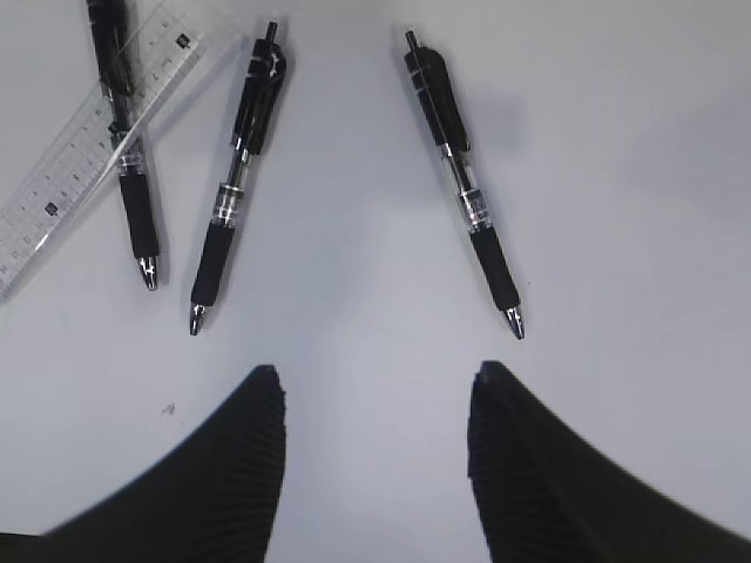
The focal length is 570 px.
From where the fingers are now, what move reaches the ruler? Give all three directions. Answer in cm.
left: 7.8, up: 5.9 and forward: 17.0
